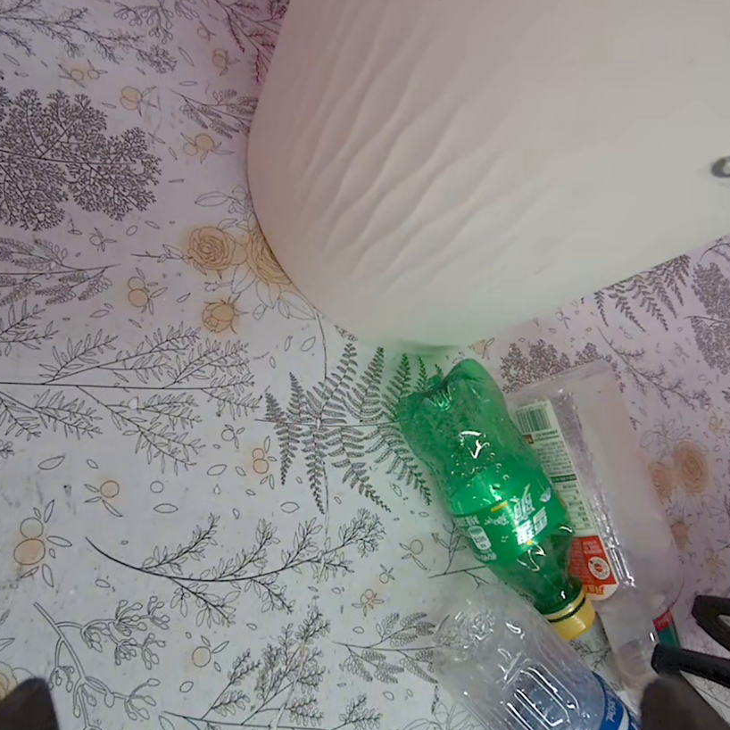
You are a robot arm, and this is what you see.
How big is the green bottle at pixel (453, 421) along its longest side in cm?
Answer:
about 16.5 centimetres
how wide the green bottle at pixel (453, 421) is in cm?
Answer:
about 5.4 centimetres
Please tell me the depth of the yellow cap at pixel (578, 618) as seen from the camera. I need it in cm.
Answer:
about 35.1 centimetres
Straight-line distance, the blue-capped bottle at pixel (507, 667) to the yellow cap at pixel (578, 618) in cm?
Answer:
about 7.0 centimetres
